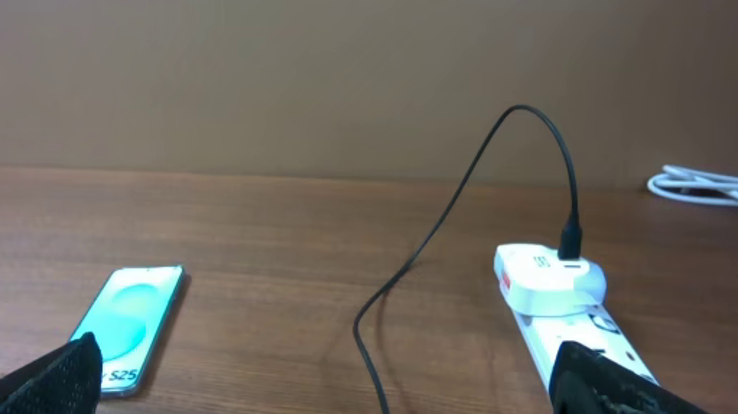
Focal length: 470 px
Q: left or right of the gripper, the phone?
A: Left.
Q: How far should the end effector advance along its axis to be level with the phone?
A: Approximately 234 mm.
